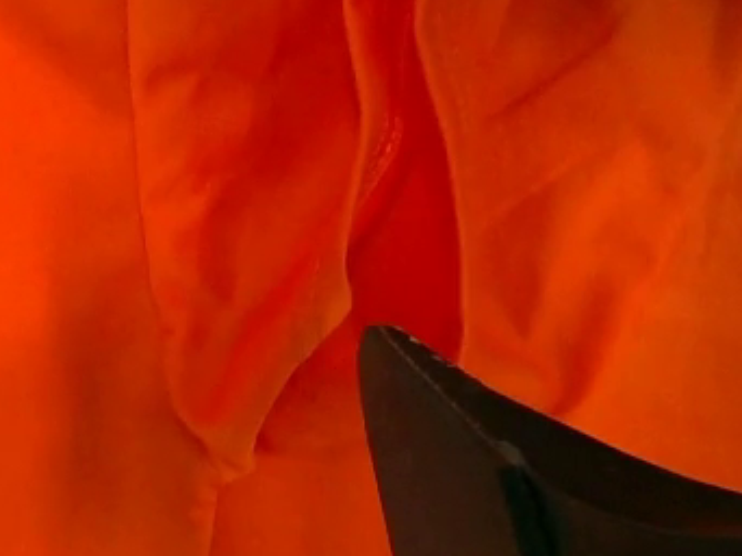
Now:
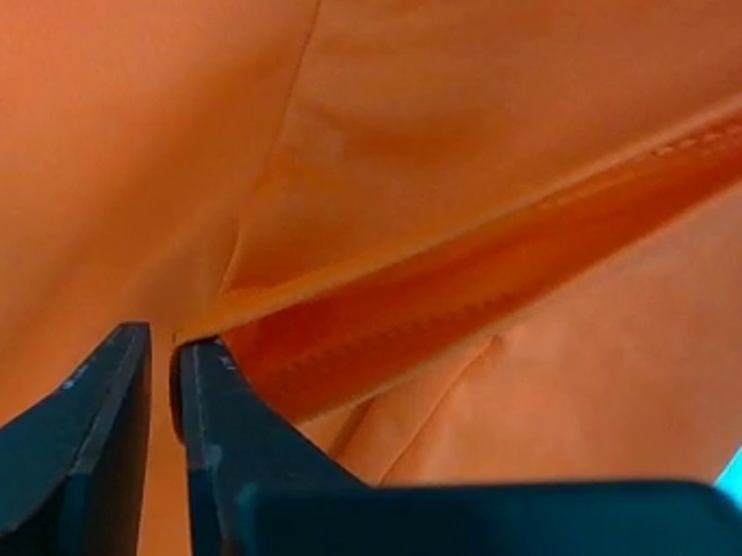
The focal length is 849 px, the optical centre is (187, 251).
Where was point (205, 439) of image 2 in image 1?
on the gripper
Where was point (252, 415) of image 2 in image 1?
on the gripper
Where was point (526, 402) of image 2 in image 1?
hidden
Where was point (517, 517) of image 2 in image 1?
on the gripper
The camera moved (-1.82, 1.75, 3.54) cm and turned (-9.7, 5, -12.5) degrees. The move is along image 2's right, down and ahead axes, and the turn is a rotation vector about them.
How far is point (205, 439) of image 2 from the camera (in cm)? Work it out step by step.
In image 1: it moves with the camera, so can't triangulate
Depth: about 9.1 cm
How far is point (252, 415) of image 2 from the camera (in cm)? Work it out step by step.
In image 1: it moves with the camera, so can't triangulate
Depth: about 9.9 cm
